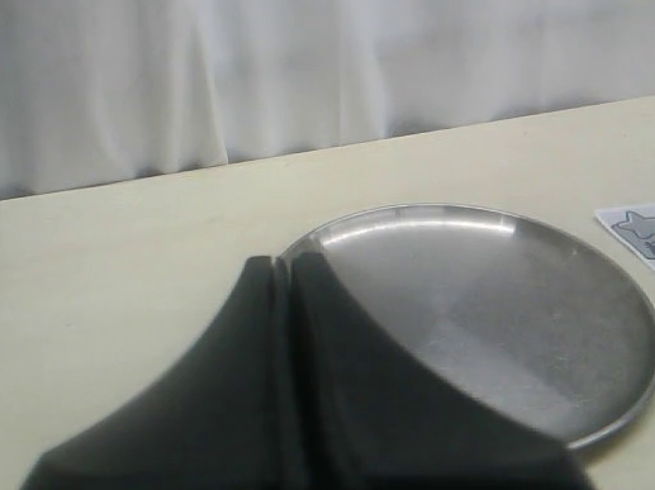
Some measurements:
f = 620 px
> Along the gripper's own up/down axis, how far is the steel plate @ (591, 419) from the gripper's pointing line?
I'd say 174 mm down.
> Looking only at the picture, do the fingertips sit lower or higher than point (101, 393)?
In the picture, the fingertips appear higher than point (101, 393).
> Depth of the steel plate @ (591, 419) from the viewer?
The camera is 334 mm from the steel plate @ (591, 419).
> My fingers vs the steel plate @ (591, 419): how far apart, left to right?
Probably 161 mm to the right.
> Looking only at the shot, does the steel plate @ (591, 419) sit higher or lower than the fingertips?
The steel plate @ (591, 419) is lower in the shot.
